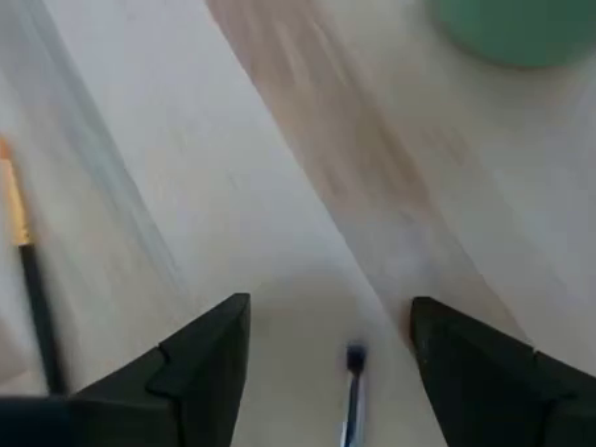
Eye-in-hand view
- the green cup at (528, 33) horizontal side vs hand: right
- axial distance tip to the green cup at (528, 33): 0.7 in
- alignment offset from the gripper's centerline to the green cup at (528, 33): 1.8 in to the right, 2.6 in up
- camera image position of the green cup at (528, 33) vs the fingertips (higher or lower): higher
